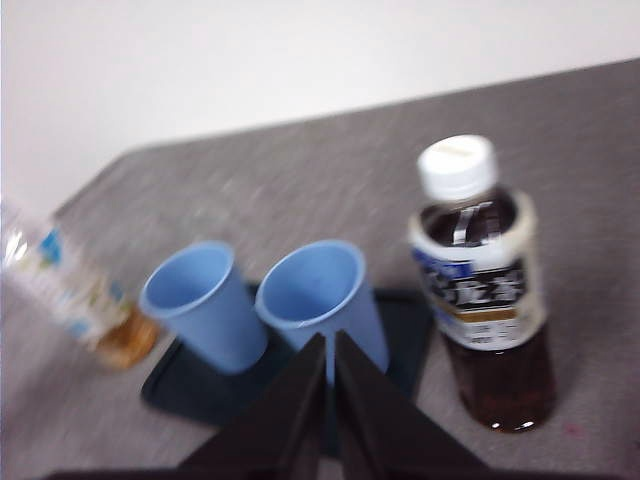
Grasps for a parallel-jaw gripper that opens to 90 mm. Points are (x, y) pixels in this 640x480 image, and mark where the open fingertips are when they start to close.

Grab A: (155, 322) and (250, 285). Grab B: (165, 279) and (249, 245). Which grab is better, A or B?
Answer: A

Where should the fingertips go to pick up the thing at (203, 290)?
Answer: [[157, 329], [244, 266]]

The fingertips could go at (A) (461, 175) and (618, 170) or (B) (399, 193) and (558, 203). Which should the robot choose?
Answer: B

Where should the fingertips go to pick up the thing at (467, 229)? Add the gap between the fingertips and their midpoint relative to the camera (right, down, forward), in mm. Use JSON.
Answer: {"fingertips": [[394, 204], [538, 204]], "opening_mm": 71, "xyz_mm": [67, -17, 228]}

